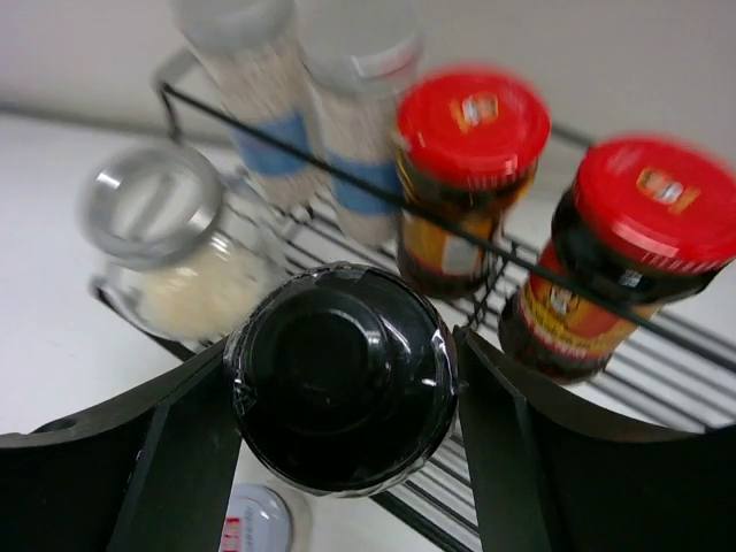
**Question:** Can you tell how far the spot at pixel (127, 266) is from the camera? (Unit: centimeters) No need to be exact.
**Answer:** 23 centimeters

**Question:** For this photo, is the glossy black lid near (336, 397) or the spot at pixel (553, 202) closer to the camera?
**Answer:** the glossy black lid near (336, 397)

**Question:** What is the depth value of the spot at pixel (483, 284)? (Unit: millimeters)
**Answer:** 289 millimeters

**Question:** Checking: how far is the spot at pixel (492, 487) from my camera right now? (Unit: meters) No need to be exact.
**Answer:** 0.10 meters

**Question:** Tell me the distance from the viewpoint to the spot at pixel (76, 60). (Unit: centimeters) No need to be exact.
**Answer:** 53 centimeters

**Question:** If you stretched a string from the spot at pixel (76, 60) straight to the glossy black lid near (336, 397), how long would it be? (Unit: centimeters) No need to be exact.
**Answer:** 61 centimeters

